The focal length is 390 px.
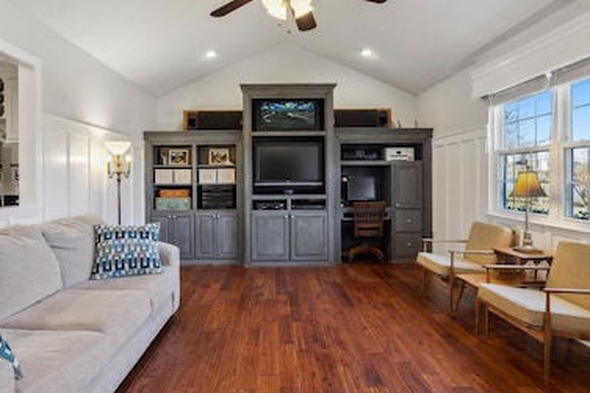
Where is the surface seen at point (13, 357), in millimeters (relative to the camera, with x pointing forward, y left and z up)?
(1464, 1083, -613)

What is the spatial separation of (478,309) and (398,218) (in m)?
2.74

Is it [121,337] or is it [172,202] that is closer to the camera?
[121,337]

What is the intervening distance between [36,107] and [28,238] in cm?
123

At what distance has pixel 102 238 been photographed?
10.1ft

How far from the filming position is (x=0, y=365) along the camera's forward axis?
1.25 metres

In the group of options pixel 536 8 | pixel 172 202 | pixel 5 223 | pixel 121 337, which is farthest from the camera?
pixel 172 202

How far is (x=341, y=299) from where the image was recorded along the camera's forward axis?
4.08 meters

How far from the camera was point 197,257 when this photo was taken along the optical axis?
18.9 ft

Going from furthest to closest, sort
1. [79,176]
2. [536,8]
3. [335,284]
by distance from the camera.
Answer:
[335,284]
[79,176]
[536,8]

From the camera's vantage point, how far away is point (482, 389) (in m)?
2.40

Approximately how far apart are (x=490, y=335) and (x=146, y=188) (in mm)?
4663

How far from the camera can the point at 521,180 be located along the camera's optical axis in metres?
3.36

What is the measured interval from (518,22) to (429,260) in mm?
2315

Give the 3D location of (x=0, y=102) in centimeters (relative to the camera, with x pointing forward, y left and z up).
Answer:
(381, 302, 97)

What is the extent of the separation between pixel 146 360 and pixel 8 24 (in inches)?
102

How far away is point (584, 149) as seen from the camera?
321 centimetres

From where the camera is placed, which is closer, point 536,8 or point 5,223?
point 5,223

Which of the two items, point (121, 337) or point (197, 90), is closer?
point (121, 337)

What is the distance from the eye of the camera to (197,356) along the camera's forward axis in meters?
2.71

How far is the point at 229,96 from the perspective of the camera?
20.6ft

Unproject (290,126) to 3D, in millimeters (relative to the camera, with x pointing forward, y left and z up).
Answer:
(5604, 92, 1021)

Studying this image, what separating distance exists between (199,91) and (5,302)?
4765mm
